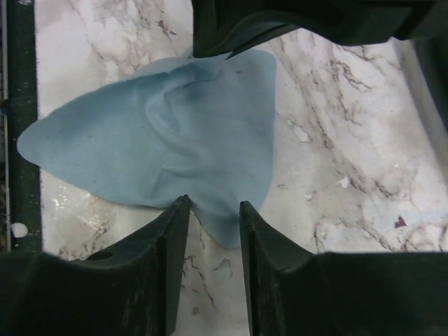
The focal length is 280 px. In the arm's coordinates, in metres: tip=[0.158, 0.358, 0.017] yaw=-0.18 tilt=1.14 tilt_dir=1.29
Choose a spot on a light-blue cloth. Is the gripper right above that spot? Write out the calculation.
Light-blue cloth: at (183, 127)
Spot straight below the gripper: (213, 207)
Gap right in the picture ≈ -0.019 m
Gap up in the picture ≈ 0.046 m
Picture right, in the arm's axes = (cos(yaw), sin(yaw)) = (cos(-0.18), sin(-0.18)) = (0.984, -0.179)
Picture up, in the arm's axes = (-sin(yaw), cos(yaw)) = (0.179, 0.984)
Move = gap right * picture right + gap up * picture up = -0.019 * (0.984, -0.179) + 0.046 * (0.179, 0.984) = (-0.010, 0.049) m
Goal = tip + move = (0.158, 0.358) + (-0.010, 0.049) = (0.148, 0.407) m
Length of the move = sqrt((-0.010)^2 + 0.049^2) = 0.050 m
Lined up (within 0.02 m)? 0.050 >= 0.02, so no
